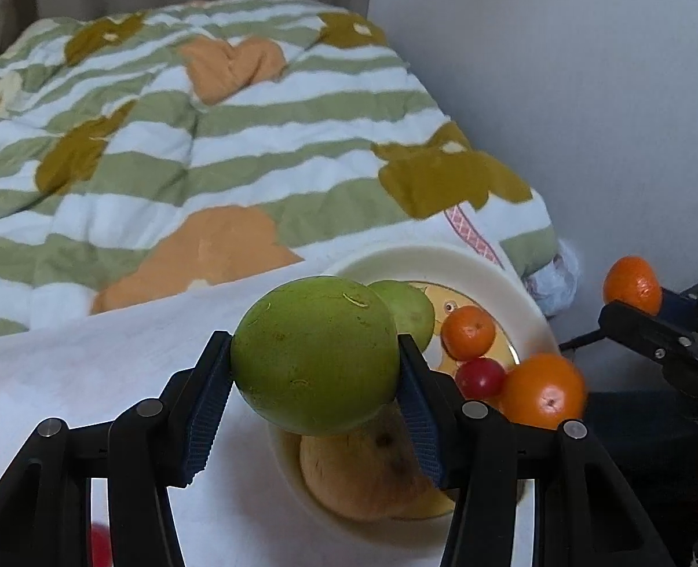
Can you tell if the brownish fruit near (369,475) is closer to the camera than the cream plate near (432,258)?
Yes
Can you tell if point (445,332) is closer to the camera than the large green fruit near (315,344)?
No
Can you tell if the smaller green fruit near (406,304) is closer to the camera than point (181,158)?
Yes
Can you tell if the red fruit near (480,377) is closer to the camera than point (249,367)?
No
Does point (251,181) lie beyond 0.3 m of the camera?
Yes
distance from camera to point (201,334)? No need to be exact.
22 cm
